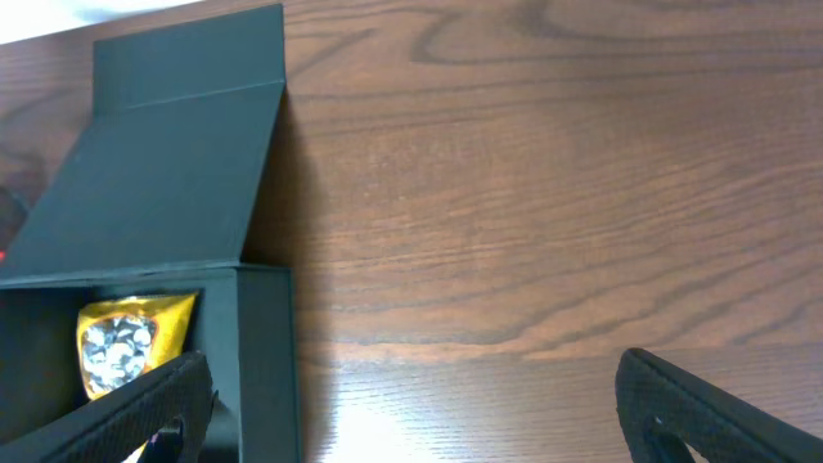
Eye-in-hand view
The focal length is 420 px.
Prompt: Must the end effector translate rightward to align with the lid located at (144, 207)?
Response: no

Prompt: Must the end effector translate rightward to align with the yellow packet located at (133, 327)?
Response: no

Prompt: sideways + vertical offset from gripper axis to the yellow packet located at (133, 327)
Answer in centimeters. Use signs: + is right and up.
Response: [-22.1, -13.8]

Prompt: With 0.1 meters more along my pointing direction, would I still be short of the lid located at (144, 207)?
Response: yes

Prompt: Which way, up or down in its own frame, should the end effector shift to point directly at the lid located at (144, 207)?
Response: down

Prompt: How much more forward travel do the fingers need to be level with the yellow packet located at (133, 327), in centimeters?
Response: 19.5

